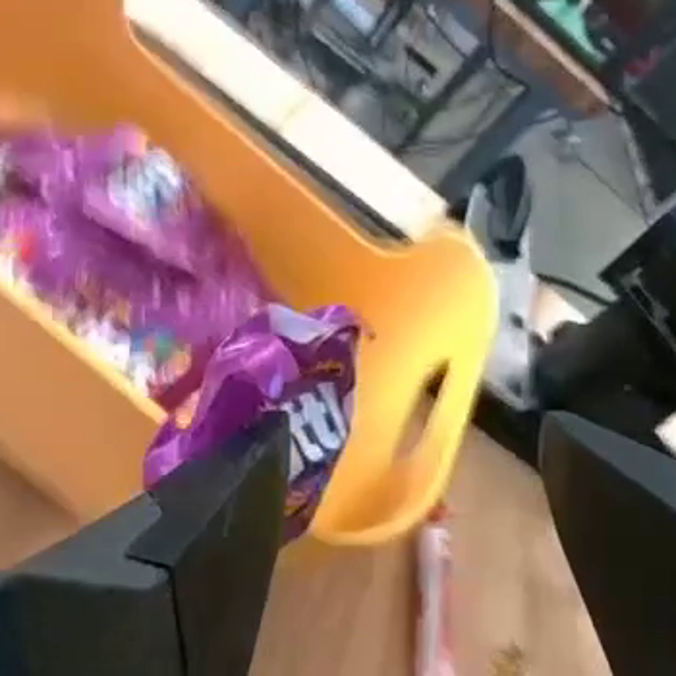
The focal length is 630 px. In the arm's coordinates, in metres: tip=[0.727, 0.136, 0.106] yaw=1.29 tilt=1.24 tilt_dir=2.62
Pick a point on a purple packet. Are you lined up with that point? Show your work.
Purple packet: at (265, 398)
Where the gripper would land if lowered straight down: (191, 635)
Offset right in the picture: about -0.029 m, after correcting for the viewing angle (in raw pixels, the point is right of the landing spot)
Offset up in the picture: about -0.002 m
Picture right, in the arm's axes = (cos(yaw), sin(yaw)) = (cos(1.29), sin(1.29)) = (0.277, 0.961)
Picture up, in the arm's axes = (-sin(yaw), cos(yaw)) = (-0.961, 0.277)
Move = offset right * picture right + offset up * picture up = -0.029 * (0.277, 0.961) + (-0.002) * (-0.961, 0.277) = (-0.006, -0.028) m
New position = tip + move = (0.727, 0.136) + (-0.006, -0.028) = (0.721, 0.108) m
Distance to move = sqrt((-0.006)^2 + (-0.028)^2) = 0.029 m
Lined up (within 0.02 m)? 0.029 >= 0.02, so no
